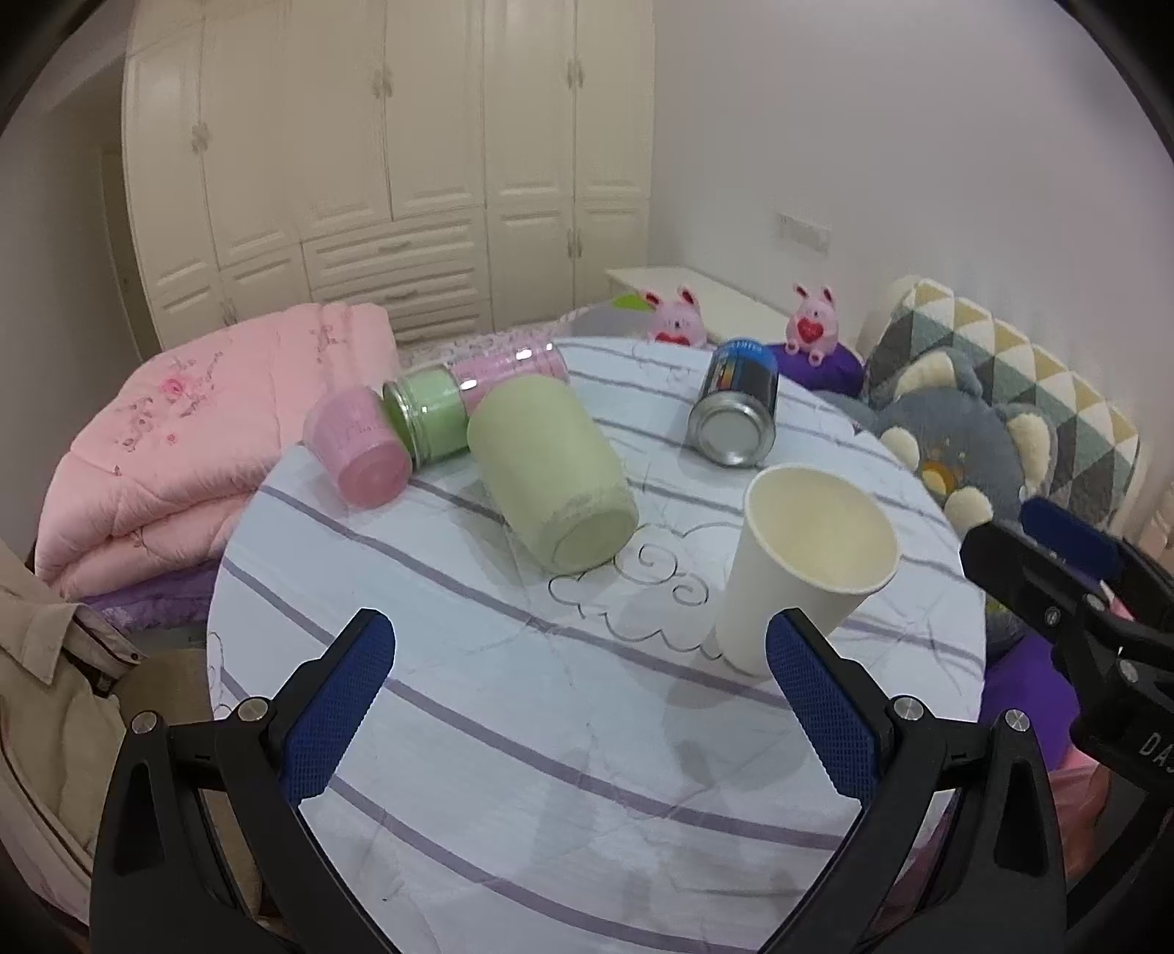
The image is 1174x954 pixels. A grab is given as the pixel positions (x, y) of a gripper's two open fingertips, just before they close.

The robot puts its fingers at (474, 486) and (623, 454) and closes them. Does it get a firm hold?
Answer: Yes

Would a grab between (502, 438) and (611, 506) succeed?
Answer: No

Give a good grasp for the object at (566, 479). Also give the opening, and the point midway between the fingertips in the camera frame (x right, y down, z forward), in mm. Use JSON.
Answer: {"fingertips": [[478, 492], [619, 447]], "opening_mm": 90, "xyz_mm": [-14, -9, 258]}

